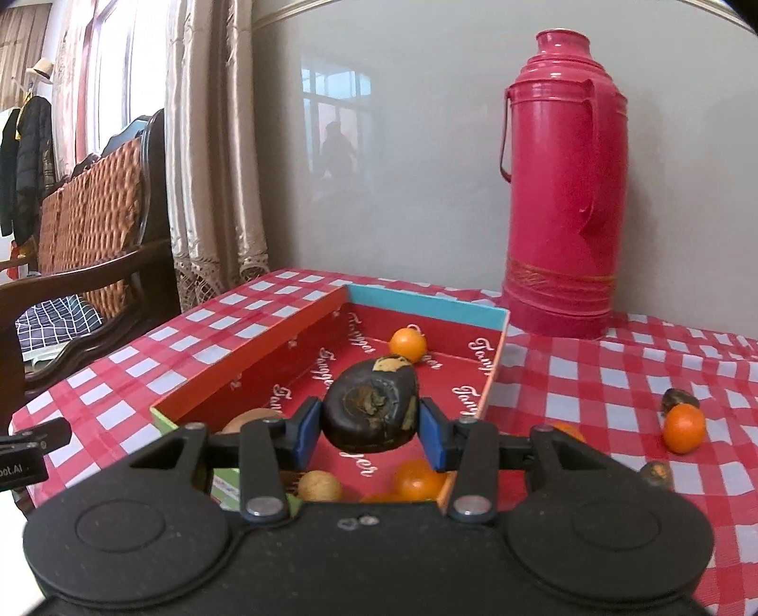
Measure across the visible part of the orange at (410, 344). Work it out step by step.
Real size: about 3.4 cm
Edge pixels: (392, 336), (426, 352)
Size in pixels = sqrt((426 - 392)^2 + (352 - 336)^2) = 38 px
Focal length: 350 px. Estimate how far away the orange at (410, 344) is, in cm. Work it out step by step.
Depth = focal length * real size / size in pixels = 350 * 3.4 / 38 = 31.3 cm
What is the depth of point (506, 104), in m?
0.33
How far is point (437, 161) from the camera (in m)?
0.50
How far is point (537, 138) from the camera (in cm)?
30.1
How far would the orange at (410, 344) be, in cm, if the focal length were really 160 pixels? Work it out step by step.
Depth = focal length * real size / size in pixels = 160 * 3.4 / 38 = 14.3 cm
